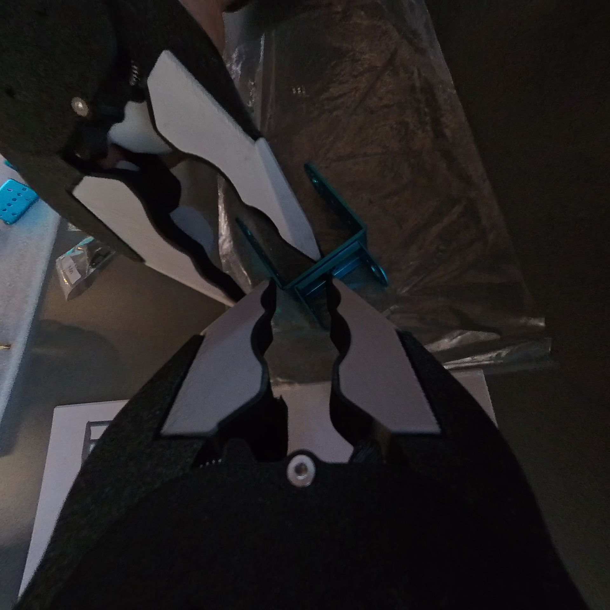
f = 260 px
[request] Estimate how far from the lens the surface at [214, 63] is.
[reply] It's 92mm away.
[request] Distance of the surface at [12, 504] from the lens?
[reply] Depth: 182mm.
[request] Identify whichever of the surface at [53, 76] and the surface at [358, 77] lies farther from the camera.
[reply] Looks like the surface at [358, 77].
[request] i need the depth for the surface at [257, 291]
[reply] It's about 118mm away.
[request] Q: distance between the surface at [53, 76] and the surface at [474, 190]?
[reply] About 196mm.
